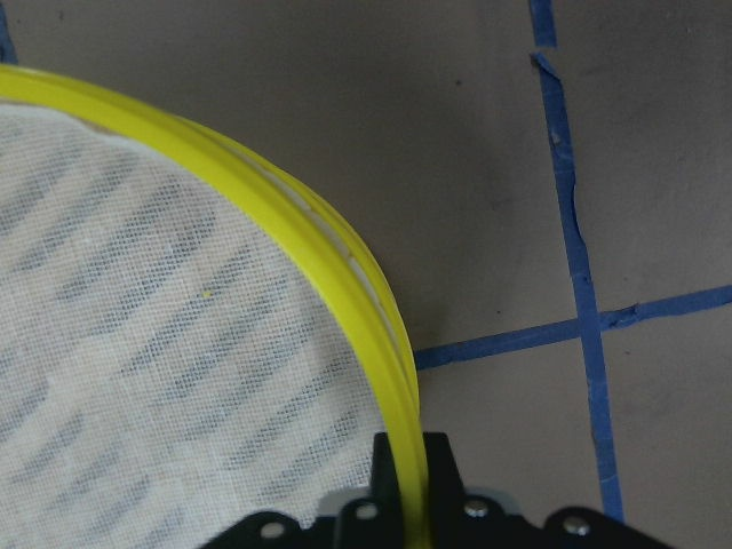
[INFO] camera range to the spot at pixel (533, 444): 0.27 metres
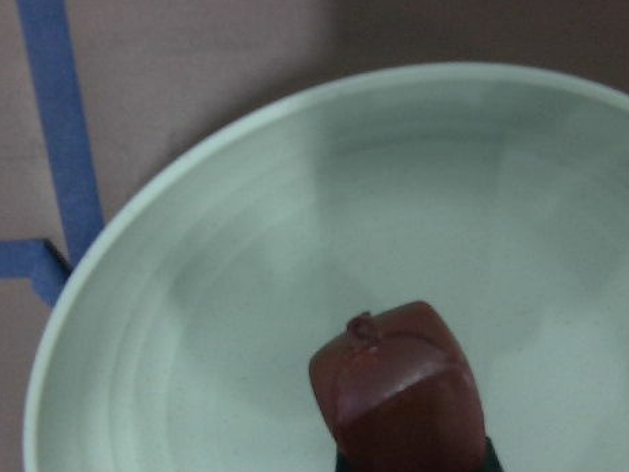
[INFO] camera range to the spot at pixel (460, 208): 0.16 metres
